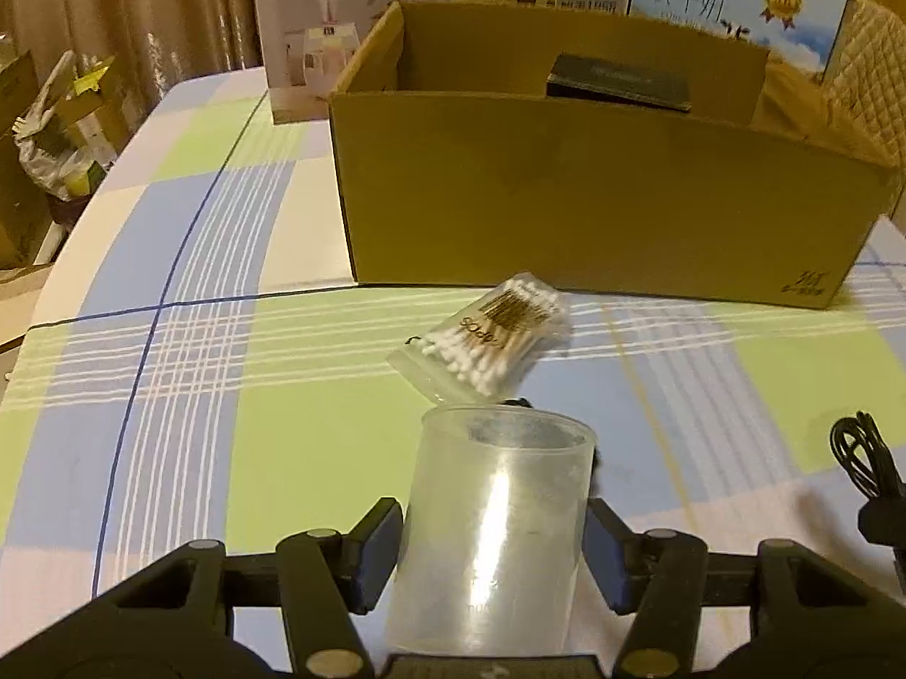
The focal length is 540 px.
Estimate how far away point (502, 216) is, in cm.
28.6
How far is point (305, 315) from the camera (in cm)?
31.0
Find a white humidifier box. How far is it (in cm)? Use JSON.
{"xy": [314, 37], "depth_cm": 39.9}
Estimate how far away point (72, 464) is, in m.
0.230
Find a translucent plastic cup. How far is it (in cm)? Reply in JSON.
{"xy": [493, 529], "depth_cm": 13.1}
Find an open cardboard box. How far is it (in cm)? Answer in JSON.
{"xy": [602, 211], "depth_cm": 28.2}
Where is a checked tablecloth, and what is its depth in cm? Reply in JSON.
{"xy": [219, 427], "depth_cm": 25.6}
